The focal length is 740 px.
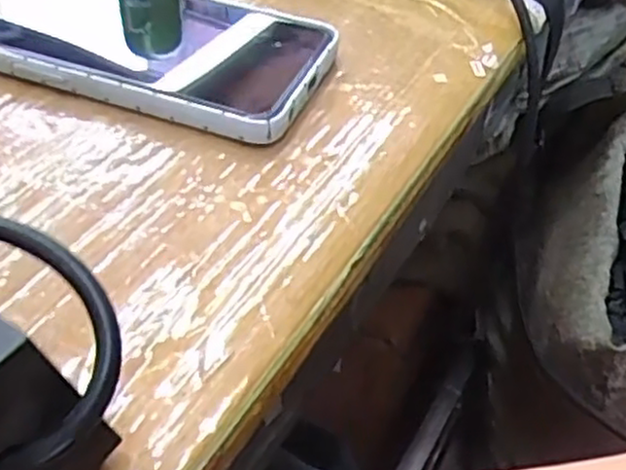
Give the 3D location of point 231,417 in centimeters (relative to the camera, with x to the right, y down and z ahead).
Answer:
(-2.2, 5.0, 19.9)

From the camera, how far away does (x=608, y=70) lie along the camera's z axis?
0.887 meters

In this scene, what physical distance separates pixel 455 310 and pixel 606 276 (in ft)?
0.657

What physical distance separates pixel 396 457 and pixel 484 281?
10.20 inches

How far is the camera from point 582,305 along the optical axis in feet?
2.131

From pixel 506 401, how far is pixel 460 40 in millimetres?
604

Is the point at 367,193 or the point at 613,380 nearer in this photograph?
the point at 367,193

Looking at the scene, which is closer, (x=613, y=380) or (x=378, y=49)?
(x=378, y=49)

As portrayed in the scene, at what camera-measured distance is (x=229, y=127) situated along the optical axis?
276 millimetres

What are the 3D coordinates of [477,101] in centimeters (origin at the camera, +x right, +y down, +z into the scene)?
(7.0, -5.7, 31.8)

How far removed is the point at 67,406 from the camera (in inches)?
6.31

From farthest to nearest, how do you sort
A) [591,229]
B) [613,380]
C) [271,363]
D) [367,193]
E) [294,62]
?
[591,229] → [613,380] → [294,62] → [367,193] → [271,363]

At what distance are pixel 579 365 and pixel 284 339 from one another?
1.564 ft

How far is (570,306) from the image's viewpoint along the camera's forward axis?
65.9 centimetres

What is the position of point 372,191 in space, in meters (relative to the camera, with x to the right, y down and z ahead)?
(0.021, -0.016, 0.267)

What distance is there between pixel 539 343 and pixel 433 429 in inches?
10.08

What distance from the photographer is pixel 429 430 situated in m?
0.910

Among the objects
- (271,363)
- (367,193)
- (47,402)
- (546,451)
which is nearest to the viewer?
(47,402)

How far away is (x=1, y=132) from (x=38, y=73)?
34mm

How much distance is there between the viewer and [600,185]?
755mm

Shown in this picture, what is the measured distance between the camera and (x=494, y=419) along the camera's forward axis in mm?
859

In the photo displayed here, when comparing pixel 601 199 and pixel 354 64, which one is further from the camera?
pixel 601 199

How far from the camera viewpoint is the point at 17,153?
0.272 metres
